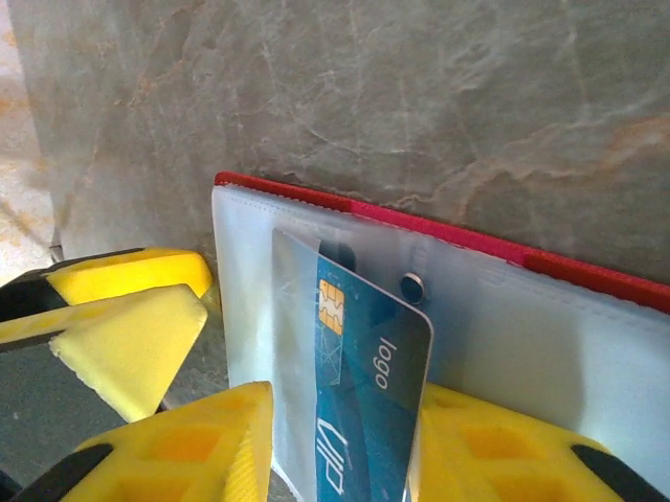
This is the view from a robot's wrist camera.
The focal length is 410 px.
- From the camera's point of view, is the point at (367, 358) more than 0.2 meters away? Format: JSON
- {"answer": false}
- Please estimate how far the point at (224, 461) lies from the blue credit card at (365, 408). Give it in metres. Format: JSON
- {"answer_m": 0.036}
- Could you estimate how far the red wallet at (596, 275) is from the camera? Give it in metres. Format: JSON
- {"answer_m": 0.064}
- Depth estimate for the blue credit card at (365, 408), please. Give it in metres. Format: JSON
- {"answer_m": 0.088}
- Estimate how far the point at (576, 314) lies from the red wallet at (596, 275) in the physical scene. Give it in metres. Format: JSON
- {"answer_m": 0.007}
